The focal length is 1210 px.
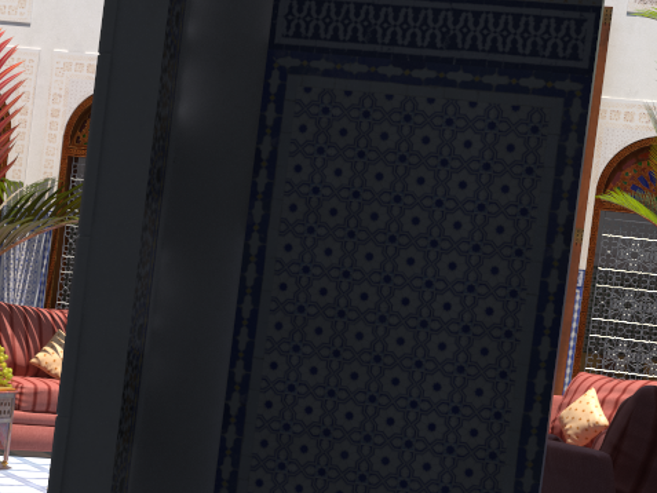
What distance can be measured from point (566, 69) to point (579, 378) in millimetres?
3883

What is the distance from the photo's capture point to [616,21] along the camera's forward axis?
6.31 m

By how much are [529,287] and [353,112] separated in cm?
36

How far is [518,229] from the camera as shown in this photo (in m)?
1.71

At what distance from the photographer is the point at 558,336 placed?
1680mm

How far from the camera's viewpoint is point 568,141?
1.70 metres

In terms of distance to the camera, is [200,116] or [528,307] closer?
[528,307]

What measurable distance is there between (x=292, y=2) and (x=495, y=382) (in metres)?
0.63

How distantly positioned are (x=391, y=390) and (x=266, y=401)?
186 mm

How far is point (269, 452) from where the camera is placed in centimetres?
175

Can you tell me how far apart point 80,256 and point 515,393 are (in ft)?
2.05

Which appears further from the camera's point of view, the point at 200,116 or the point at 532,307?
the point at 200,116

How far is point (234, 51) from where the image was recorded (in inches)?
72.1

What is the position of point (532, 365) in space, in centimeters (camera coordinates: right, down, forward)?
(29, 17, 168)

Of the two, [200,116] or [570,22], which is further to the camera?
[200,116]

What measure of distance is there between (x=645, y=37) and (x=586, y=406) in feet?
7.11

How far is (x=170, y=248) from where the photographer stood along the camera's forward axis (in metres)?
1.82

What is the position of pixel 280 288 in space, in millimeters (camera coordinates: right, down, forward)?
(-70, 62, 1769)

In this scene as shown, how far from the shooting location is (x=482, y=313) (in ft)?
5.60

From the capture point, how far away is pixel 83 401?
151cm

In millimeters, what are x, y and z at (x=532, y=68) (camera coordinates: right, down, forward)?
(287, -248, 1726)
